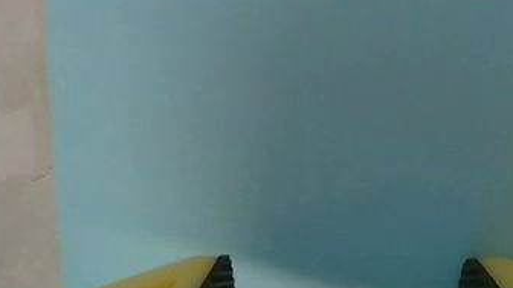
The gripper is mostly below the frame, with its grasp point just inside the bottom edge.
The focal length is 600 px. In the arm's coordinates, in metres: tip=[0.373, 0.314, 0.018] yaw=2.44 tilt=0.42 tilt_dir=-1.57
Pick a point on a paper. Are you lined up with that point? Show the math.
Paper: pixel (350, 130)
Spot straight below the gripper: (358, 271)
Offset right in the picture ≈ -0.001 m
Offset up in the picture ≈ 0.024 m
Picture right, in the arm's axes = (cos(yaw), sin(yaw)) = (cos(2.44), sin(2.44)) = (-0.764, 0.645)
Picture up, in the arm's axes = (-sin(yaw), cos(yaw)) = (-0.645, -0.764)
Move = offset right × picture right + offset up × picture up = -0.001 × (-0.764, 0.645) + 0.024 × (-0.645, -0.764) = (-0.015, -0.019) m
Goal = tip + move = (0.373, 0.314) + (-0.015, -0.019) = (0.358, 0.295) m
Distance to move = √((-0.015)² + (-0.019)²) = 0.024 m
Lined up (within 0.02 m)? 0.024 ≥ 0.02, so no
